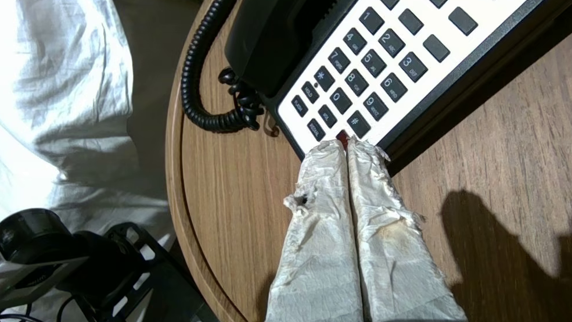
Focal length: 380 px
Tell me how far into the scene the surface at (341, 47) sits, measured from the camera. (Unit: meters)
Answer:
about 0.234 meters
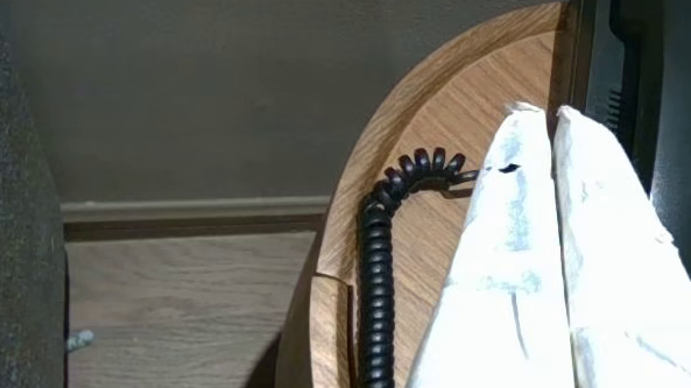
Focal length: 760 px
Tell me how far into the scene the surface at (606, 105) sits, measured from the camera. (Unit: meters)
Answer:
about 0.353 meters
